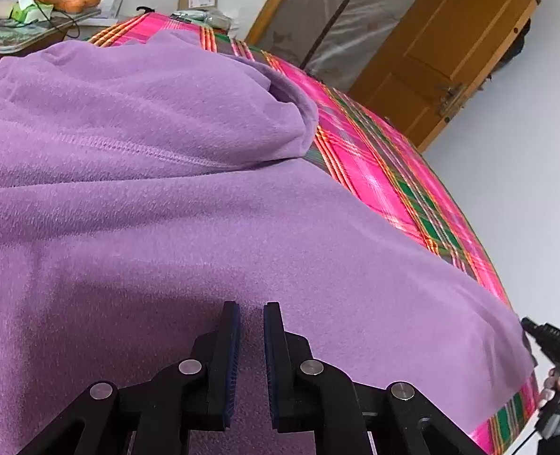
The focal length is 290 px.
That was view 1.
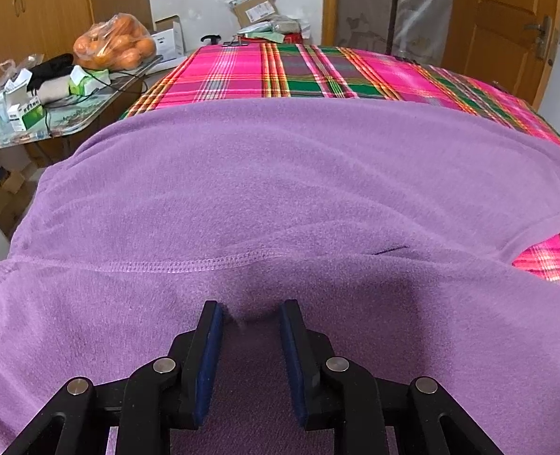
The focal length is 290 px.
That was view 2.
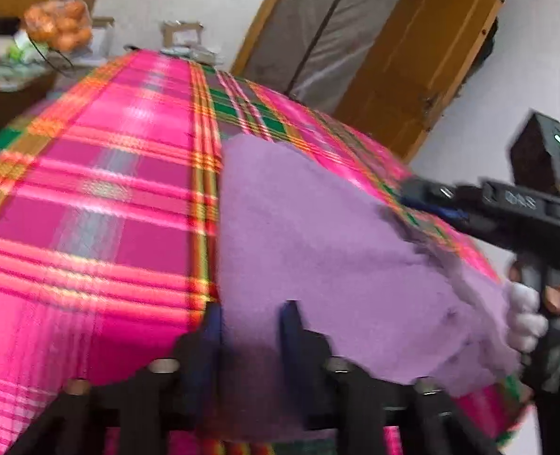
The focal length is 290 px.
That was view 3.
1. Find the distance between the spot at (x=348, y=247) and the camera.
19.6 centimeters.
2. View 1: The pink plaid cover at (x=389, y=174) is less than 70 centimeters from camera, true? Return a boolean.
True
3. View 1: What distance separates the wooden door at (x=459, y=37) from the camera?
97.9 centimeters.
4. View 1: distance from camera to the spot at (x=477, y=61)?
86.7 centimeters.
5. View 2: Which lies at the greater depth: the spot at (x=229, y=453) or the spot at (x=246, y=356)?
The spot at (x=246, y=356).
